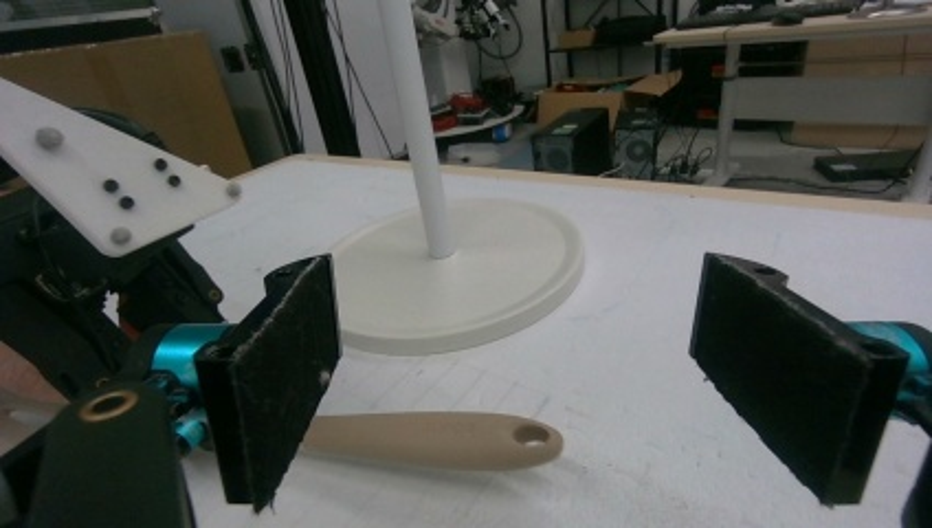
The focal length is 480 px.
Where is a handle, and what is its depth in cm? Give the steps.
Location: (447, 441)
Edge pixels: (432, 464), (434, 411)
Size in the image = sqrt((434 - 432)**2 + (464 - 411)**2) = 53 px
Real size ~ 2.1 cm
Depth = focal length * real size / size in the image = 480 * 2.1 / 53 = 19.0 cm
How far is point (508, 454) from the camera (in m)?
0.189
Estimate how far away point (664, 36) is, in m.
1.404
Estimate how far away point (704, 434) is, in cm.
20.3
